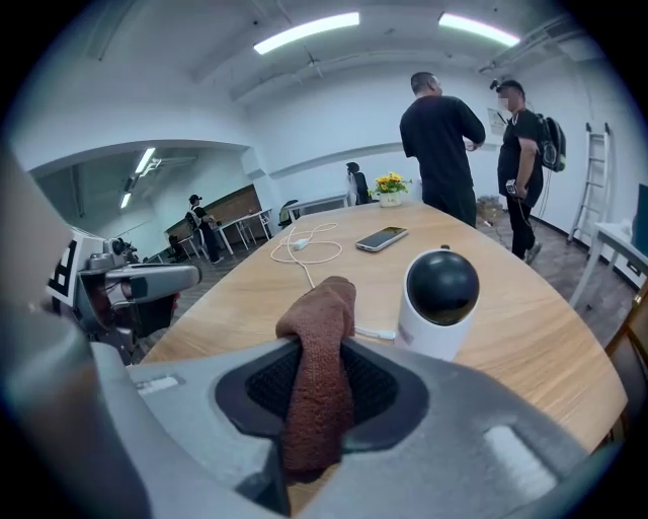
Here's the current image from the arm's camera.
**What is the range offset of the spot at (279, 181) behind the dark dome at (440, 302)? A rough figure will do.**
Just about 294 cm.

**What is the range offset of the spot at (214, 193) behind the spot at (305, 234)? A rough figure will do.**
Just about 264 cm.

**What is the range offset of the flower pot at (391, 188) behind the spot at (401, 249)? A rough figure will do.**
Just about 36 cm.

